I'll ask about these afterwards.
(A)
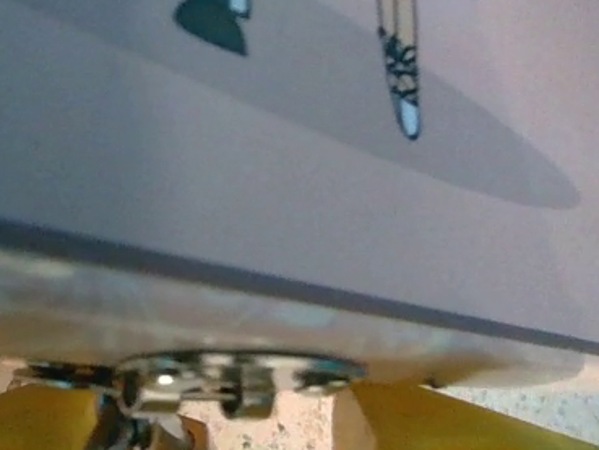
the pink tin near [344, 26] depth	5.5cm
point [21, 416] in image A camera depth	7.2cm
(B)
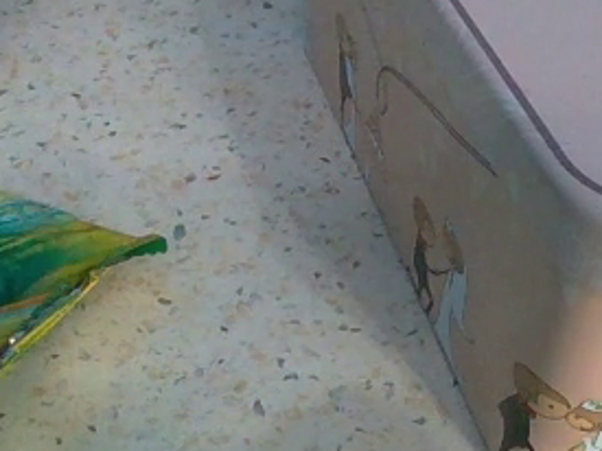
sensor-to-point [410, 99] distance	17.4cm
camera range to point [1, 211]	20.7cm
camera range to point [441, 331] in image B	19.4cm
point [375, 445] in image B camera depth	18.2cm
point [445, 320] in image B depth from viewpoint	18.8cm
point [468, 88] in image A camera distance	6.9cm
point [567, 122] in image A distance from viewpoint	8.7cm
